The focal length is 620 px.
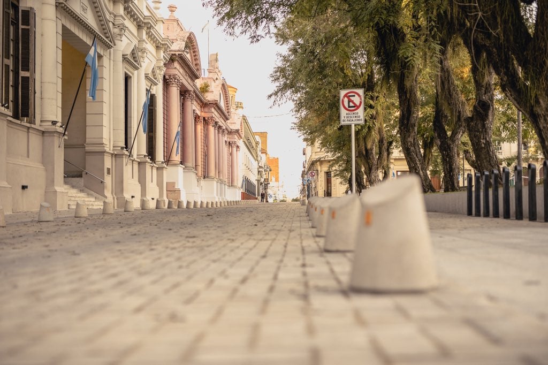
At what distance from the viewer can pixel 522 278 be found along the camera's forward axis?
4863mm

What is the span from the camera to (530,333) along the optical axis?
3.11 m

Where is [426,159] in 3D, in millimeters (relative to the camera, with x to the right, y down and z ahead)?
(8240, -1260, 33688)

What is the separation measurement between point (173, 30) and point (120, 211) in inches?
975

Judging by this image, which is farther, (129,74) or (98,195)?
(129,74)

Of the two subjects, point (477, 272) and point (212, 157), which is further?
point (212, 157)

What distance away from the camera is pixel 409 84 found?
60.2 feet

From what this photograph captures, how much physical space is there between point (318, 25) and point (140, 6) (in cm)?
1886

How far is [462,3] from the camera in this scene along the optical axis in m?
13.2

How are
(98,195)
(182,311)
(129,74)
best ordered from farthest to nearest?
(129,74) > (98,195) > (182,311)

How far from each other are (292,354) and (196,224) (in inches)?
479

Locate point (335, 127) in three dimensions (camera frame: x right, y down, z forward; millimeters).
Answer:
(2639, -2365, 26578)

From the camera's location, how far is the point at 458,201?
1795 cm

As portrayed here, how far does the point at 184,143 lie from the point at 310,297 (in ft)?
155

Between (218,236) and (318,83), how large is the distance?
49.3ft

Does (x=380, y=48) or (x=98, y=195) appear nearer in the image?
(x=380, y=48)

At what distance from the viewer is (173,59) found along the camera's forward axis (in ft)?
147

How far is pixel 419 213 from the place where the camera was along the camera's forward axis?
4195 mm

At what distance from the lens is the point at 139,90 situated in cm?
3519

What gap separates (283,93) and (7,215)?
14.6 metres

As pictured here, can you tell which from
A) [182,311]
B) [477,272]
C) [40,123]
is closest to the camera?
[182,311]

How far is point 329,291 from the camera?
4.40 meters

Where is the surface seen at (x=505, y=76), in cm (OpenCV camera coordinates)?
(479, -218, 1284)
